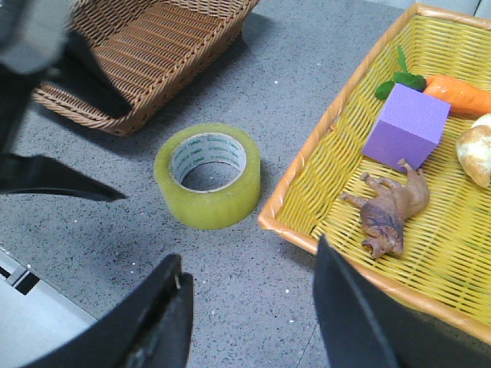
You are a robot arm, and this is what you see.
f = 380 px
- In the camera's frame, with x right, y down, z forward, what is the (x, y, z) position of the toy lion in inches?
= (5.3, 1.3, 13.6)
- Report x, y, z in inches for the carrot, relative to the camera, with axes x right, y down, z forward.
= (9.7, -3.7, 17.1)
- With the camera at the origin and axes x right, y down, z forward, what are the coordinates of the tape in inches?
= (-1.3, 1.0, 14.3)
